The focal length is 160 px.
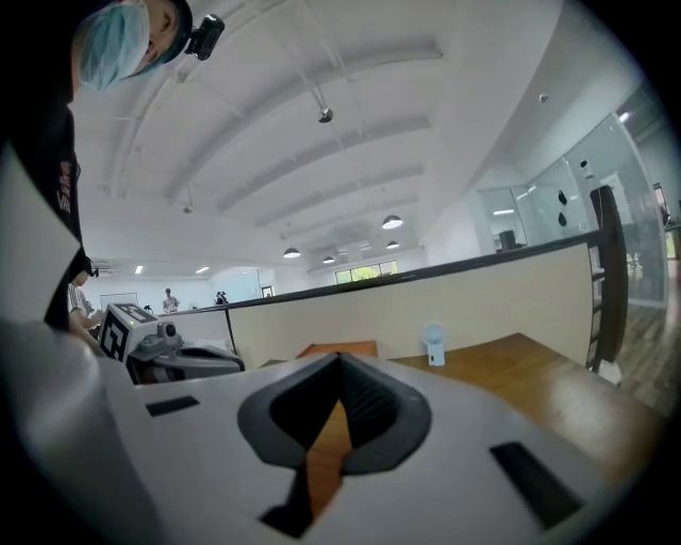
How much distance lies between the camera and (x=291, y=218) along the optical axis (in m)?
4.729

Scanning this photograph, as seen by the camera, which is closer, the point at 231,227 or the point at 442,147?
the point at 442,147

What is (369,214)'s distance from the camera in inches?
192.25

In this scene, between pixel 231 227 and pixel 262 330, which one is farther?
pixel 231 227

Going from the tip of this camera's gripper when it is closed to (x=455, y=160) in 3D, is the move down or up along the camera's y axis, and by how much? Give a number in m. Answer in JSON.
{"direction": "up", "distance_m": 1.899}

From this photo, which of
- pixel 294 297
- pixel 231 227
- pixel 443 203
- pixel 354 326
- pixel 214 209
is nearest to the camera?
pixel 354 326

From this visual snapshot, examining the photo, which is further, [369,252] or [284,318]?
[369,252]

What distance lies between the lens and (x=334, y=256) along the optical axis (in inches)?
230.63

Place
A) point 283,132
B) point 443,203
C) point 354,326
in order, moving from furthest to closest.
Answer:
point 443,203, point 283,132, point 354,326

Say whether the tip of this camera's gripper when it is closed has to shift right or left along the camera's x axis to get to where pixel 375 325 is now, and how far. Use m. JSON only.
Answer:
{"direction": "right", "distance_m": 0.119}

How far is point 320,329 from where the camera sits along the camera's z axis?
22.63 inches

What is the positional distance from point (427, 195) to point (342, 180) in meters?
2.364

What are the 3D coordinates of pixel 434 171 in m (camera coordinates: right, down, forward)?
(2.065, -2.216, 2.934)

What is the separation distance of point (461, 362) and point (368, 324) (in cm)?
31.1

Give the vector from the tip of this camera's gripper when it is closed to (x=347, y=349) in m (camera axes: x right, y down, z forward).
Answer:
(0.025, 0.200, 0.382)

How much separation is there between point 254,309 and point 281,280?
17.628 ft

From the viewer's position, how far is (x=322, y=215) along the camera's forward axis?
4807 millimetres

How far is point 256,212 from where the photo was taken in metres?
4.230

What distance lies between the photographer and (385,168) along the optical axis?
11.122ft

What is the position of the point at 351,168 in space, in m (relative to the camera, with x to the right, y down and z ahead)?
(0.229, -2.371, 3.322)

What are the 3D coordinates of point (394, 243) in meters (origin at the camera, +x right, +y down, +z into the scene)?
(1.778, -0.959, 5.237)

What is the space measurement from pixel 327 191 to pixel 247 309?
13.002 ft

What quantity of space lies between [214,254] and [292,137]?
412.9cm

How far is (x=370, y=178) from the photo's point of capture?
3648 mm

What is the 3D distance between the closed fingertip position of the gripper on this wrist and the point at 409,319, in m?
0.454

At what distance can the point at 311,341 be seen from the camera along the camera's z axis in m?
0.586

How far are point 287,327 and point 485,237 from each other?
3555 millimetres
